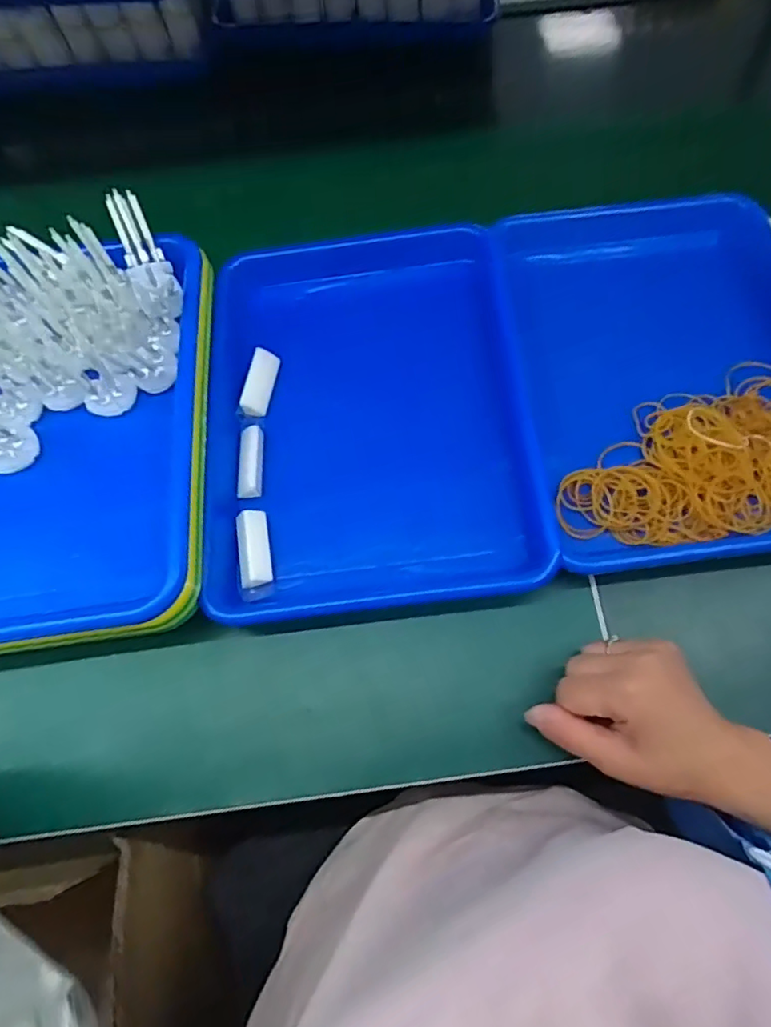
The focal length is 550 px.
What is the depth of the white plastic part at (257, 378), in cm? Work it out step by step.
Edges: (268, 350), (248, 417)
True size ≈ 5.8 cm
Apparent size = √((268 - 248)² + (417 - 350)²) = 70 px
Distance = focal length × true size / apparent size = 550 × 5.8 / 70 = 45.6 cm
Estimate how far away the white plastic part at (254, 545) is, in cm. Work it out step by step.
Edges: (251, 509), (256, 589)
True size ≈ 5.8 cm
Apparent size = √((256 - 251)² + (589 - 509)²) = 80 px
Distance = focal length × true size / apparent size = 550 × 5.8 / 80 = 39.9 cm
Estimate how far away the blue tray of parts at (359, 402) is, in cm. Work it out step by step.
Edges: (387, 234), (384, 610)
True size ≈ 30.4 cm
Apparent size = √((387 - 384)² + (610 - 234)²) = 376 px
Distance = focal length × true size / apparent size = 550 × 30.4 / 376 = 44.5 cm
